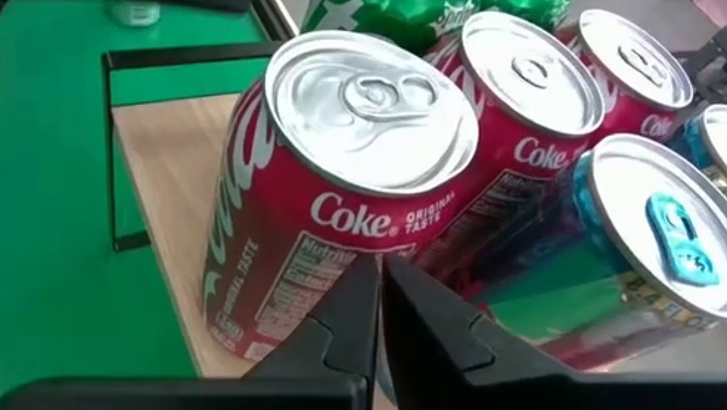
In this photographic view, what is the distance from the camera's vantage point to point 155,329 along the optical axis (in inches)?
12.62

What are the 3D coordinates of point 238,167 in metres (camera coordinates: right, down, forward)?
(-0.030, -0.009, 0.113)

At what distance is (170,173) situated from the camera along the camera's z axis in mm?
223

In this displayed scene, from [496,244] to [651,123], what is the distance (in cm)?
8.6

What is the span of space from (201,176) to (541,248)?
16.3 cm

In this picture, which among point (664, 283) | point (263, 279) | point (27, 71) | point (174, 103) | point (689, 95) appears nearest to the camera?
point (664, 283)

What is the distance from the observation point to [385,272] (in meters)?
0.097

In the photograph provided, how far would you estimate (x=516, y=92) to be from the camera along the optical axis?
146mm

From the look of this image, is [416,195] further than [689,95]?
No

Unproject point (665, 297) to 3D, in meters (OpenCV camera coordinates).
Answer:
(0.064, 0.020, 0.104)

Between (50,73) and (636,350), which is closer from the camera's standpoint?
(636,350)

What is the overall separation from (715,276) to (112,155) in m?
0.261

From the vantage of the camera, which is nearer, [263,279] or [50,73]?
[263,279]

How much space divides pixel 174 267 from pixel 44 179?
218 millimetres

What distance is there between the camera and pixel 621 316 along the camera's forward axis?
112 millimetres

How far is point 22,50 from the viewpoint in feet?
1.296

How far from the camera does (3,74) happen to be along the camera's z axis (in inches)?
14.83

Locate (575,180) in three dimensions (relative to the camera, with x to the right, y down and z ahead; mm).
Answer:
(52, -6, 121)

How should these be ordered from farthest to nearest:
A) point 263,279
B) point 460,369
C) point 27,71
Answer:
point 27,71 > point 263,279 > point 460,369

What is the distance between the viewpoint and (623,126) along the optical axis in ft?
0.600

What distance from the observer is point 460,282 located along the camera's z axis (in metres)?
0.161

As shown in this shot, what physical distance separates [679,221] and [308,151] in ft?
0.305
